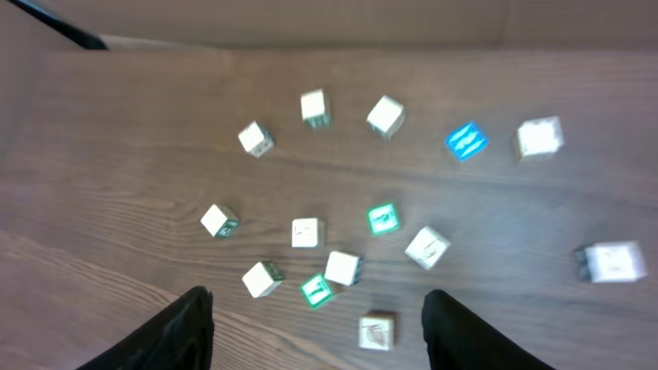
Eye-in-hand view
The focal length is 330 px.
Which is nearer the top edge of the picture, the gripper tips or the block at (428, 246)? the block at (428, 246)
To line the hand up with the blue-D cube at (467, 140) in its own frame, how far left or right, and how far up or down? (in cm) right 14.1, down 2.9
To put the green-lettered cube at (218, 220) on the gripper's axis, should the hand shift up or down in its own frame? down
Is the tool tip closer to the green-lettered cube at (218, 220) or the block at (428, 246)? block
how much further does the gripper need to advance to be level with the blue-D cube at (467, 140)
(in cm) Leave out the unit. 25.4
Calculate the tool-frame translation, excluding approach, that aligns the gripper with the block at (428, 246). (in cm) right 10.0, down 12.2
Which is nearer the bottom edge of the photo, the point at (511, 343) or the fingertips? the point at (511, 343)
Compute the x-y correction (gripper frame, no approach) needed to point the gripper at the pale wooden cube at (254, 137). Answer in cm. left 9.5, down 5.3
